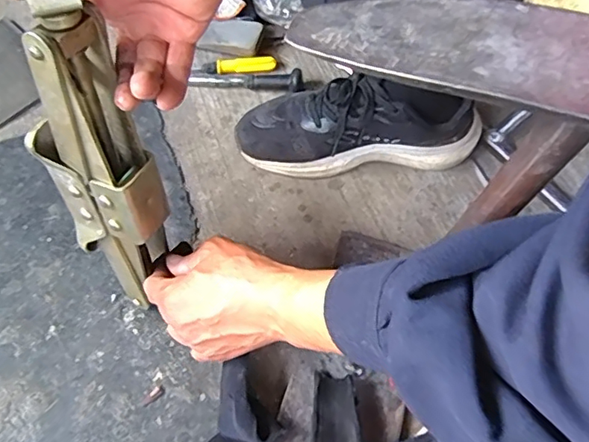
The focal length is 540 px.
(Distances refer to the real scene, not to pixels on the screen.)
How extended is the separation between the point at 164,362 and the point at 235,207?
0.576 feet

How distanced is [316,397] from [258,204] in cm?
20.6

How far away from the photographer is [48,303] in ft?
1.608

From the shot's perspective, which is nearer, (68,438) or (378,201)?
(68,438)

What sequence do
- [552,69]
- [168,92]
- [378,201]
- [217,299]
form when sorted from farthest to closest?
1. [378,201]
2. [217,299]
3. [168,92]
4. [552,69]

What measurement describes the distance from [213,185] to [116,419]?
0.251m

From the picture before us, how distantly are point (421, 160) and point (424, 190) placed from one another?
1.30 inches

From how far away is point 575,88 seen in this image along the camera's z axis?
18.7 centimetres

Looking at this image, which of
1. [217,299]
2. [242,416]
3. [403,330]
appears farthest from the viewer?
[242,416]

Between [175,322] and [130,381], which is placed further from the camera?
[130,381]

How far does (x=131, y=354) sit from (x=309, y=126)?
0.280m

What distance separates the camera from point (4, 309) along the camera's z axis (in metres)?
0.481

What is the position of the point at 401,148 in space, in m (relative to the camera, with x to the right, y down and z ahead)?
(0.110, -0.076, 0.568)

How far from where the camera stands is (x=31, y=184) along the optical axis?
548 millimetres

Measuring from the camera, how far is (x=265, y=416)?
43.9cm

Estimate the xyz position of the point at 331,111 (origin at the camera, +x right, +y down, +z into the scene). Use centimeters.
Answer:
(3.6, -10.9, 53.6)

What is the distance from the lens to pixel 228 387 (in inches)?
17.52

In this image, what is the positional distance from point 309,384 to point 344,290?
7.27 inches

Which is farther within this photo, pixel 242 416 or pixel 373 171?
pixel 373 171

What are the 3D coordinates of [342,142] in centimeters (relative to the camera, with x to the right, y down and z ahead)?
(4.8, -8.0, 55.3)

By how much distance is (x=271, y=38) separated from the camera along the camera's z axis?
67.1 cm

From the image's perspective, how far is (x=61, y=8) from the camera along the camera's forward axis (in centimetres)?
28.6

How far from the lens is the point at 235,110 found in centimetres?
62.6
